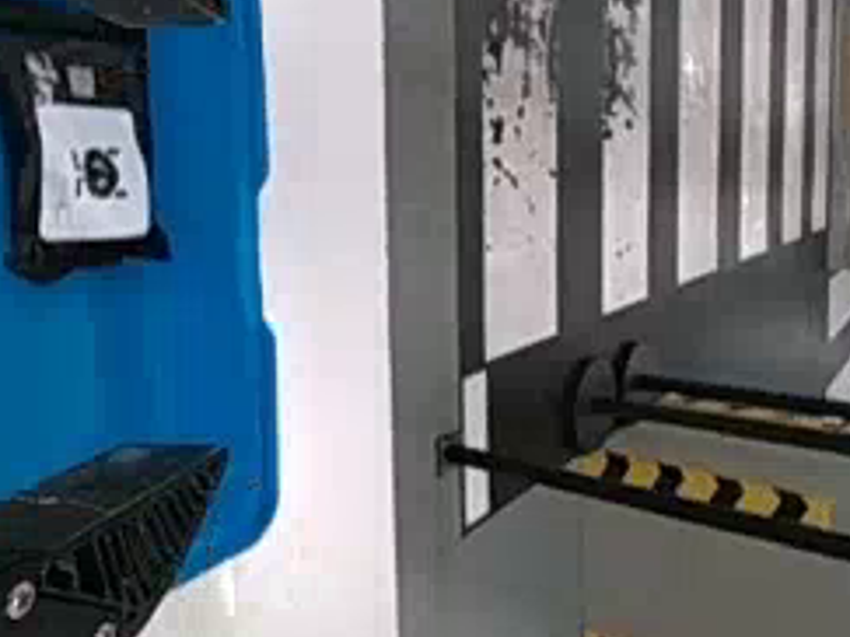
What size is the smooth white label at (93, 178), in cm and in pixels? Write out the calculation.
Real size ≈ 6.4 cm
Opposite edges: (91, 108), (95, 238)
Size in pixels = √((95 - 91)² + (238 - 108)²) = 130 px
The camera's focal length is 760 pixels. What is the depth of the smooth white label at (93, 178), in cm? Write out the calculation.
Depth = focal length · real size / size in pixels = 760 · 6.4 / 130 = 37.4 cm
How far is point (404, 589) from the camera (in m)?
1.827
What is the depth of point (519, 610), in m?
2.277
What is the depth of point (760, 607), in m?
2.278
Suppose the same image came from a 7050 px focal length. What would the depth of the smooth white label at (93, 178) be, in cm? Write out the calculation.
Depth = focal length · real size / size in pixels = 7050 · 6.4 / 130 = 347.1 cm
